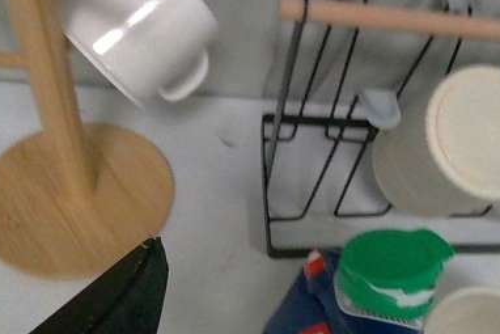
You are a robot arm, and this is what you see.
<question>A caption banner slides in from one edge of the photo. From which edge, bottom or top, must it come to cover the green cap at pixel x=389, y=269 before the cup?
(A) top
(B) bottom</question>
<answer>B</answer>
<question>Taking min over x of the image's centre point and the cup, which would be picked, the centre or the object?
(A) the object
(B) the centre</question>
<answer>A</answer>
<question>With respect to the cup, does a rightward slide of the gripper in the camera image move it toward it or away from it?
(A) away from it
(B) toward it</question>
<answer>A</answer>
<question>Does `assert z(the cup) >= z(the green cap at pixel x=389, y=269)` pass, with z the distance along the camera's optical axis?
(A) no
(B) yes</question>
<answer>B</answer>
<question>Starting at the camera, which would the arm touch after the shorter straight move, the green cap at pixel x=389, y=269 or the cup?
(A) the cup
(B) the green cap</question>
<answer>B</answer>
